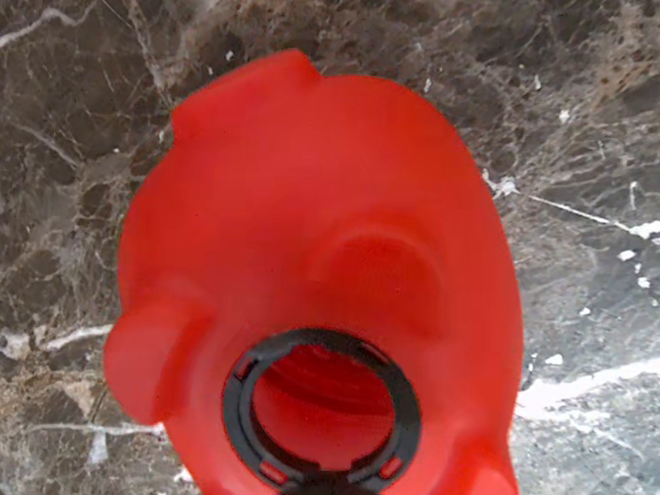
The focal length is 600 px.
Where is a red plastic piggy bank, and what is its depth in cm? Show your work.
Position in the image: (327, 328)
Endpoints: (119, 319), (519, 301)
Span in the image = √((519 − 119)² + (319 − 301)²) = 400 px
Real span ≈ 9.0 cm
Depth = focal length × real span ÷ span in the image = 600 × 9.0 ÷ 400 = 13.5 cm
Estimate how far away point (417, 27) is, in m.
0.207
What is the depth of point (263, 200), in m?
0.123
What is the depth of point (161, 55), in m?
0.228
